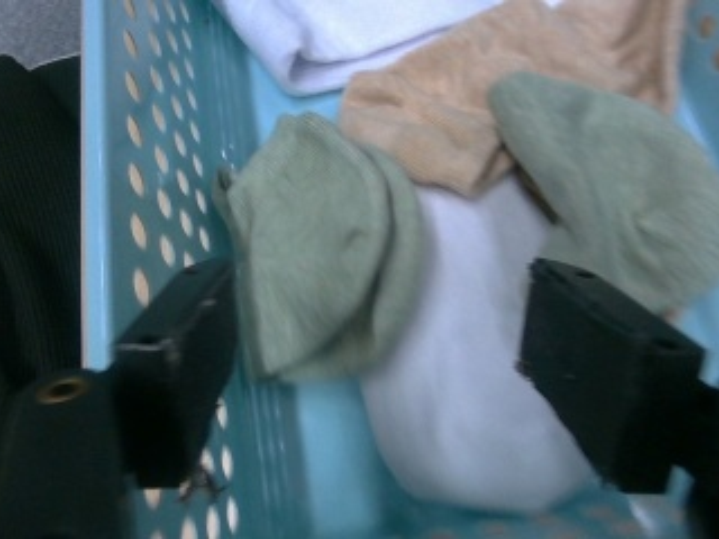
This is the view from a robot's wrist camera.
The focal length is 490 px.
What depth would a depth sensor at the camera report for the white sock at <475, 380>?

~15.1 centimetres.

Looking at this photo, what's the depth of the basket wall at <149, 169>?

~13.6 centimetres.

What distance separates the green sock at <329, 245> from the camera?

~14.8 centimetres.

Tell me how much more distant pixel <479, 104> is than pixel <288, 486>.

~2.8 centimetres.

